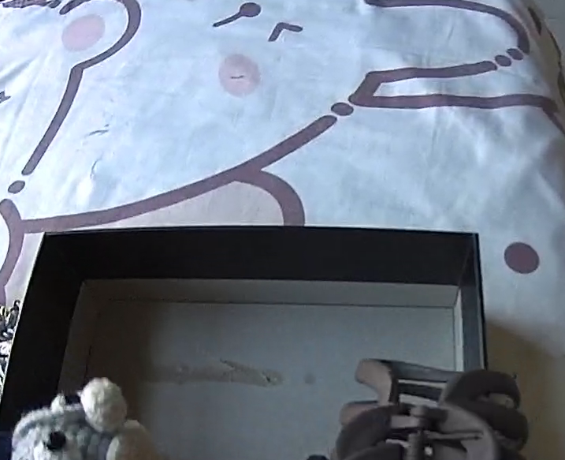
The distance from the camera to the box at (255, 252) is 25.9 cm.
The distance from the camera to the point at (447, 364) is 26.5 cm.
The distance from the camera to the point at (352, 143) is 35.3 cm.
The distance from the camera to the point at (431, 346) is 27.1 cm.
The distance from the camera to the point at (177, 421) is 27.2 cm.
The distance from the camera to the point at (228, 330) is 29.3 cm.
